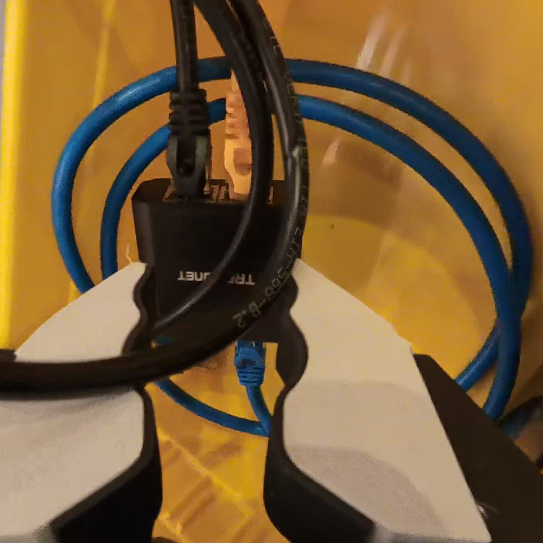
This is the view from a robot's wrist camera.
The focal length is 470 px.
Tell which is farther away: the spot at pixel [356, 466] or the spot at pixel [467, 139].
the spot at pixel [467, 139]
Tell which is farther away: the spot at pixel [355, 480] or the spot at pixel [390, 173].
the spot at pixel [390, 173]
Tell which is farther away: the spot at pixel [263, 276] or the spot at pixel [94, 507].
the spot at pixel [263, 276]
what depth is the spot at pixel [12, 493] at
approx. 2.4in
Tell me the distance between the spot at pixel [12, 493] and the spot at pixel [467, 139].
approx. 5.4in
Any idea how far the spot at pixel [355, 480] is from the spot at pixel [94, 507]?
approx. 1.5in
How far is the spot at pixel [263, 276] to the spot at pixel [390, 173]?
approx. 3.5in
